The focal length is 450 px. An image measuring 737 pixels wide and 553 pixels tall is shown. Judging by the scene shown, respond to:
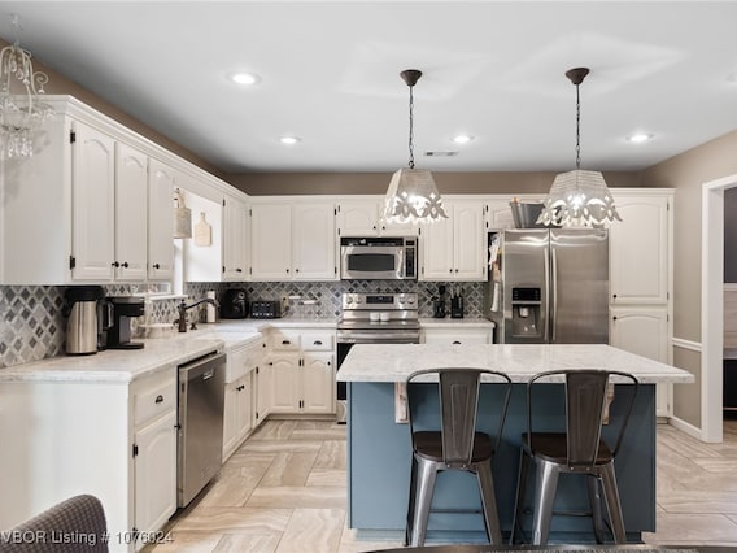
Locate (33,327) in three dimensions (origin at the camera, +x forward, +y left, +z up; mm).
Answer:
(2344, 1675, -256)

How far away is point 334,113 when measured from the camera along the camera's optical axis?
315 centimetres

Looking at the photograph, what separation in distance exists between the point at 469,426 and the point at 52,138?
7.44 ft

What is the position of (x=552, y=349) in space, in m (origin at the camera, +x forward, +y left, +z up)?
(2.82, -1.16, -0.46)

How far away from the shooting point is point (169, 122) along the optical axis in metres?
3.40

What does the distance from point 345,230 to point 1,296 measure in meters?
2.93

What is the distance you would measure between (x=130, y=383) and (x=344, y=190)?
3.33 metres

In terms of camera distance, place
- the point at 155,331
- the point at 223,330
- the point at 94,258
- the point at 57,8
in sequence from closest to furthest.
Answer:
the point at 57,8
the point at 94,258
the point at 155,331
the point at 223,330

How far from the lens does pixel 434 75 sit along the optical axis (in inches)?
100

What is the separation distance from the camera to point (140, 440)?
2168mm

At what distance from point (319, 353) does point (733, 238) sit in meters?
4.51

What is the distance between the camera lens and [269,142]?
3.88 m

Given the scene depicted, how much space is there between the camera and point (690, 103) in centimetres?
289

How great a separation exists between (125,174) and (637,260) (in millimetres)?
4259

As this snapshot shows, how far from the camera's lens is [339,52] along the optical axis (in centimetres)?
230

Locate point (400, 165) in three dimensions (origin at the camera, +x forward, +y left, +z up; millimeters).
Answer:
(4635, -329, 1135)

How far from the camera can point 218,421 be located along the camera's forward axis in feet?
9.87

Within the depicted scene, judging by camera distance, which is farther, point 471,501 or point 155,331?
point 155,331

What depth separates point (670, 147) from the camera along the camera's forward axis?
3898 millimetres

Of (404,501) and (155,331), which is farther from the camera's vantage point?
(155,331)

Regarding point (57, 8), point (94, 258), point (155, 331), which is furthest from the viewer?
point (155, 331)

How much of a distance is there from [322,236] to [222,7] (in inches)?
112

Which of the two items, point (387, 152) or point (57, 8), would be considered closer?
point (57, 8)
